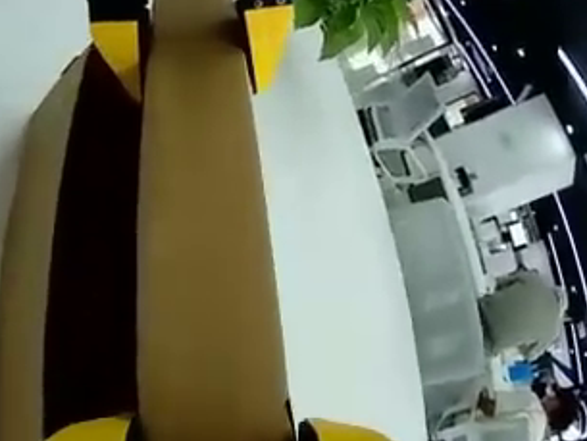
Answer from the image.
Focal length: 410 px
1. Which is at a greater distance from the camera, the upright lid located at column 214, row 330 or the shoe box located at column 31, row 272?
The shoe box
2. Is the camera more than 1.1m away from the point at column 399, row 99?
Yes
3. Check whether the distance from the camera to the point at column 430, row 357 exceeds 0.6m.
Yes
